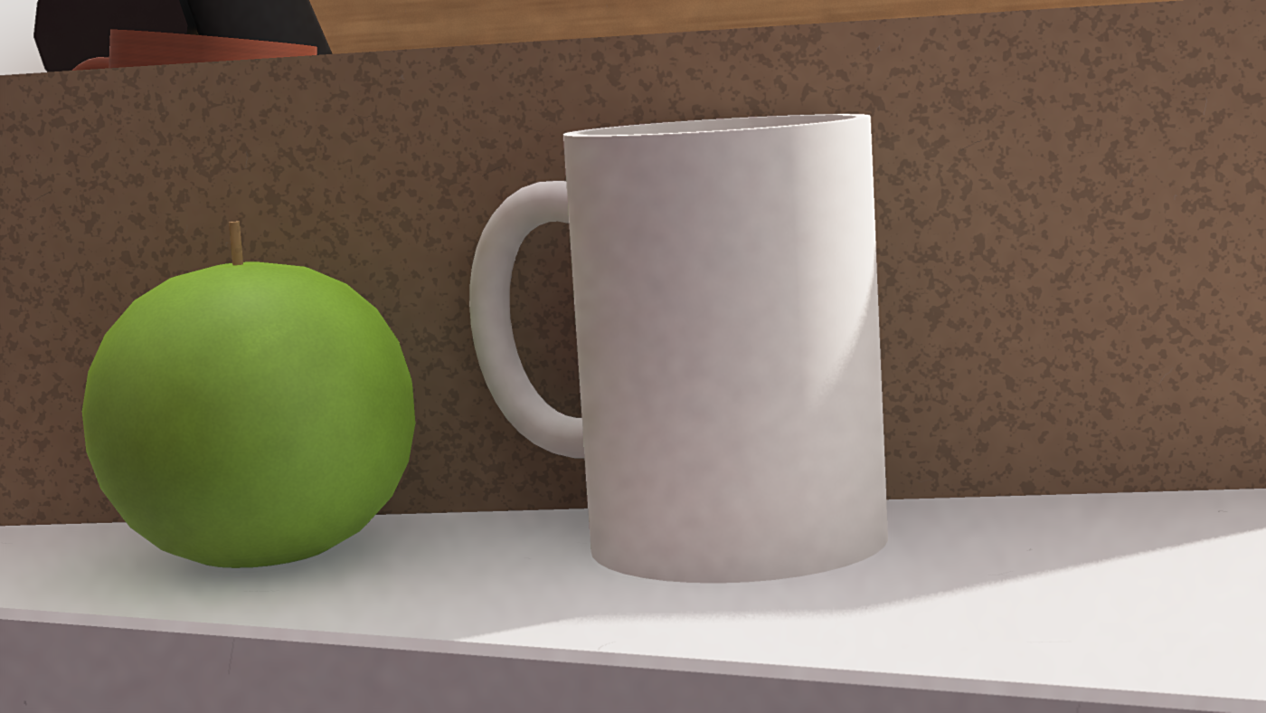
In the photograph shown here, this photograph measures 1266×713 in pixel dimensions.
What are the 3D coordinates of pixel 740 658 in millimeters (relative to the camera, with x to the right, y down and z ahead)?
(21, 58, 372)

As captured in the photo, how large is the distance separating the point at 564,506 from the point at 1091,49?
0.175 metres

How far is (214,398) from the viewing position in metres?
0.427

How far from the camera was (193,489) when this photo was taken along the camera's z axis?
1.414 ft

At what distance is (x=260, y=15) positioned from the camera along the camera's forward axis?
100.7 cm

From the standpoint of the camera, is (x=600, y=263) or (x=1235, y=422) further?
(x=1235, y=422)

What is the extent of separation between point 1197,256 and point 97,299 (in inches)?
11.08

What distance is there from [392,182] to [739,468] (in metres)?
0.132

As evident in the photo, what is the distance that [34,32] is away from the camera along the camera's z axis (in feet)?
3.281

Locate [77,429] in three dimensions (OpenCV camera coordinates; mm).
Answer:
(-148, 19, 517)

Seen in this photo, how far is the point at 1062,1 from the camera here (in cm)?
106.1

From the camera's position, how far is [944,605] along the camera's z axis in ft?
1.306

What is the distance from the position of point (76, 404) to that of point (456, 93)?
133 millimetres

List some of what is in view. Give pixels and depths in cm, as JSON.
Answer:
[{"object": "mug", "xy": [710, 343], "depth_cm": 41.7}]

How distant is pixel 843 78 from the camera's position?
0.477 metres

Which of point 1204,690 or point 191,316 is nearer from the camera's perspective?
point 1204,690

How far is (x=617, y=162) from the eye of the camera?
419mm

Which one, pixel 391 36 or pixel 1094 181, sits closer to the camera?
pixel 1094 181
